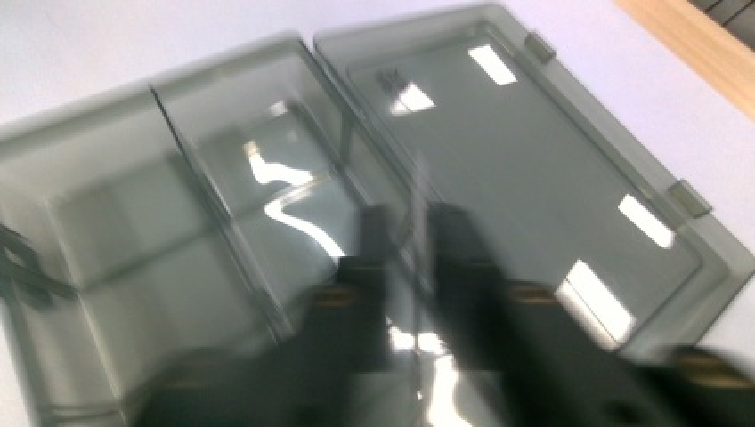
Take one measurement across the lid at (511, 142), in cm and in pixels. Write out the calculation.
Actual size ≈ 23.3 cm
Edge pixels: (388, 21), (705, 334)
Apparent size = sqrt((705 - 388)^2 + (334 - 21)^2) = 445 px
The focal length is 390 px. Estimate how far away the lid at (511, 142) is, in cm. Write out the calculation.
Distance = focal length * actual size / apparent size = 390 * 23.3 / 445 = 20.4 cm
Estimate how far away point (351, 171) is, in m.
0.19
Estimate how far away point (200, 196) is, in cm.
17.7
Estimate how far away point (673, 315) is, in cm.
17.8
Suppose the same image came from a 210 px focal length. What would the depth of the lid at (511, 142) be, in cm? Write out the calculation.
Distance = focal length * actual size / apparent size = 210 * 23.3 / 445 = 11.0 cm
